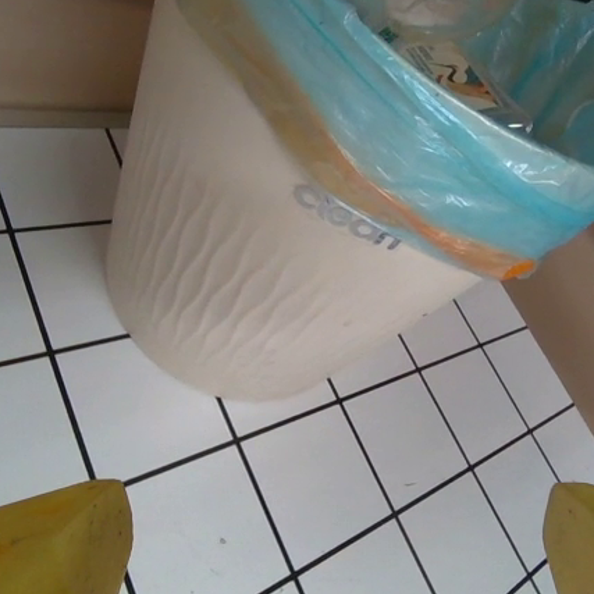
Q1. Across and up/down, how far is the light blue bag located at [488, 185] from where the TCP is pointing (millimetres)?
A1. Right 54 millimetres; up 24 millimetres.

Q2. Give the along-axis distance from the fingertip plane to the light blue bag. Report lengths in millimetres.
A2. Approx. 126 millimetres.

